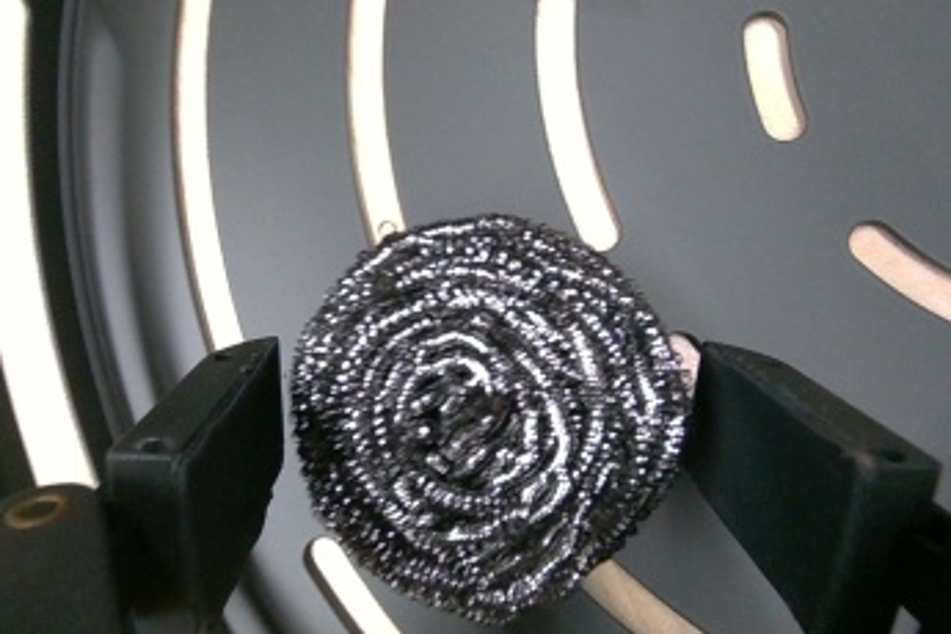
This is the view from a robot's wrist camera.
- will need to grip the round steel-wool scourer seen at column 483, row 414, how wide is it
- About 47 mm.
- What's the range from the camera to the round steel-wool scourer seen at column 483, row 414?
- I'd estimate 70 mm.
